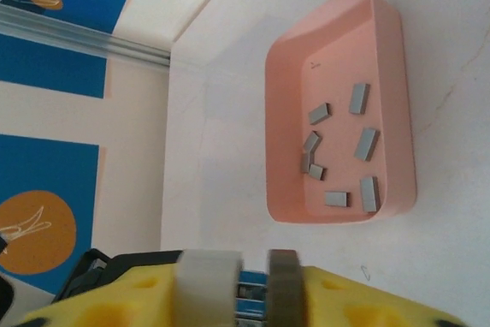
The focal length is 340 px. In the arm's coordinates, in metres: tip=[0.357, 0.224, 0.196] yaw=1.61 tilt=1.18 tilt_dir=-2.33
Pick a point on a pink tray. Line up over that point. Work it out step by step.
Pink tray: at (391, 68)
Where the gripper would land: right of the picture
Error right in the picture ~ -0.043 m
Error up in the picture ~ 0.134 m
Picture right, in the arm's axes = (cos(yaw), sin(yaw)) = (cos(1.61), sin(1.61)) = (-0.039, 0.999)
Picture up, in the arm's axes = (-sin(yaw), cos(yaw)) = (-0.999, -0.039)
Move = error right * picture right + error up * picture up = -0.043 * (-0.039, 0.999) + 0.134 * (-0.999, -0.039) = (-0.132, -0.048) m
Goal = tip + move = (0.357, 0.224) + (-0.132, -0.048) = (0.225, 0.176) m
Length of the move = sqrt((-0.132)**2 + (-0.048)**2) = 0.140 m
Lined up already (within 0.02 m)? 0.140 >= 0.02, so no
